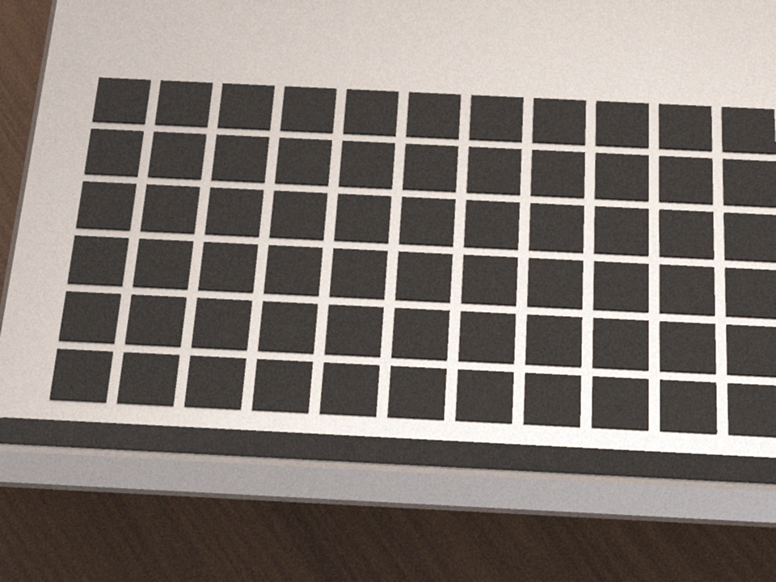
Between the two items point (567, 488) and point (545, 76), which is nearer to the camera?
point (567, 488)

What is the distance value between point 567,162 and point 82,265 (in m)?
0.15

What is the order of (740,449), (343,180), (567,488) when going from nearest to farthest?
(567,488), (740,449), (343,180)

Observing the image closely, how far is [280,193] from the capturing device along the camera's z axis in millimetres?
657

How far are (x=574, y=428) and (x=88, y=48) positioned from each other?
0.20 metres

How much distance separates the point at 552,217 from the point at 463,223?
26mm

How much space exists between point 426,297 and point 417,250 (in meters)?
0.02

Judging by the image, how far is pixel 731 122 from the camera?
670mm

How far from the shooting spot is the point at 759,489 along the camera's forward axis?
0.43 metres

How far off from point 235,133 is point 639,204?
0.404ft

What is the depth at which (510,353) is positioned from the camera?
0.63m

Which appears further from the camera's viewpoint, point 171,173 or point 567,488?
point 171,173

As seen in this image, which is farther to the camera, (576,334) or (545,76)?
(545,76)

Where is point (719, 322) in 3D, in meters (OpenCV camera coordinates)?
(0.095, 0.009, 0.636)

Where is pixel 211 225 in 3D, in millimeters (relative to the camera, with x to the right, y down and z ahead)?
(-52, -19, 651)

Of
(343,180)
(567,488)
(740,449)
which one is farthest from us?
(343,180)

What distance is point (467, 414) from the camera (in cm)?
62.0

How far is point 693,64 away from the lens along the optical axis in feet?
2.24

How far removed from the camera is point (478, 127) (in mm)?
669

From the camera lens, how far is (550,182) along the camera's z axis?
659mm

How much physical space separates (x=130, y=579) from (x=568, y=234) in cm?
16.1

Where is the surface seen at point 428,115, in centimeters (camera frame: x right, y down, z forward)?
(1.2, -5.3, 67.1)

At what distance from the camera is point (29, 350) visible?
0.63 meters
